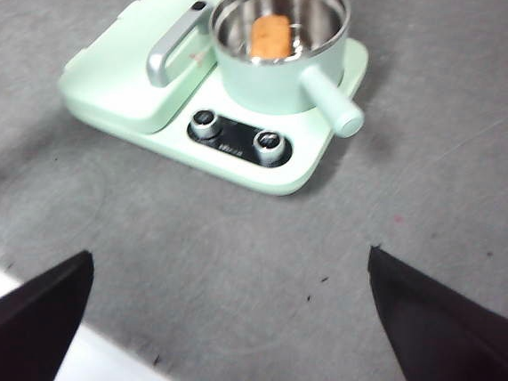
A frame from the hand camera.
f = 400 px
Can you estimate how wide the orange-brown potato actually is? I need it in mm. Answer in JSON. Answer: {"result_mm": 44}
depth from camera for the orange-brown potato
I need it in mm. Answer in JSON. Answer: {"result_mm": 439}
